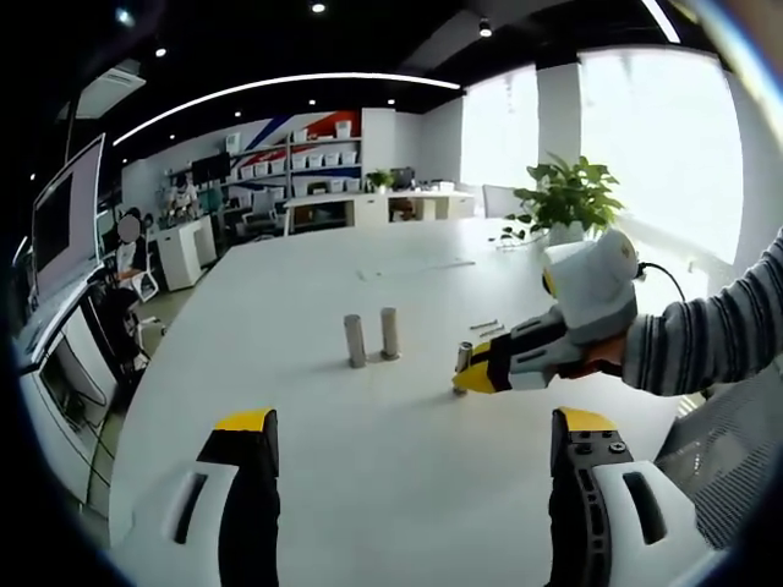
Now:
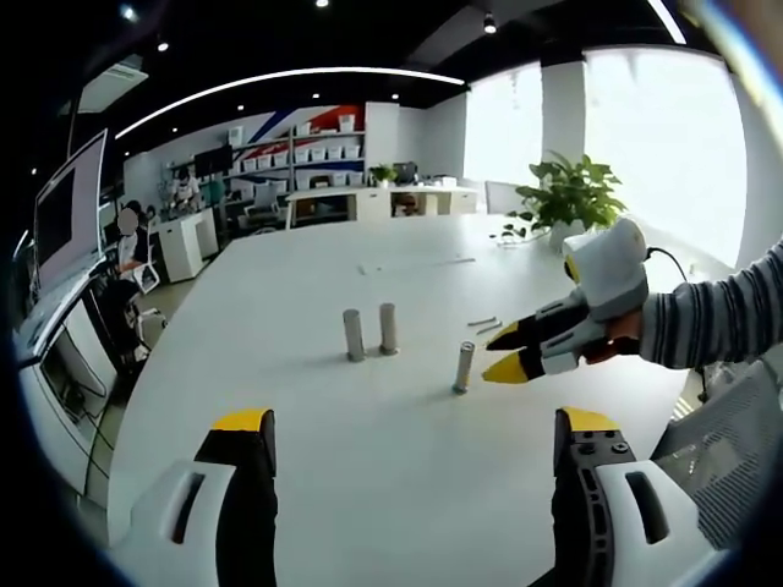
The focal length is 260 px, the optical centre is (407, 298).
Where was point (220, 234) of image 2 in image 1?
[219, 241]
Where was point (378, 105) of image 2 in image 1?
[374, 111]
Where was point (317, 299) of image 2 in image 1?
[317, 304]
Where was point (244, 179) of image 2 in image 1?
[241, 186]
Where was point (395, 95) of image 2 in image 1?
[391, 101]
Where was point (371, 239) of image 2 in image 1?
[369, 244]
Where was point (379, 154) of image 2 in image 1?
[376, 160]
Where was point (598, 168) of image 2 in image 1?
[596, 168]
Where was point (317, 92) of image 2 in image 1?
[313, 98]
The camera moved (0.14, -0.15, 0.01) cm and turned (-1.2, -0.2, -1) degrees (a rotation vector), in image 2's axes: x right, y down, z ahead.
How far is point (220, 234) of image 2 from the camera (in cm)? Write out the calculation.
Same point in image 1: (219, 241)
Lens distortion: too large to triangulate
Depth by eye ≈ 382.4 cm
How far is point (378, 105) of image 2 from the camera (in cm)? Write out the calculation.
Same point in image 1: (374, 111)
Lens distortion: too large to triangulate
Depth by eye ≈ 437.9 cm
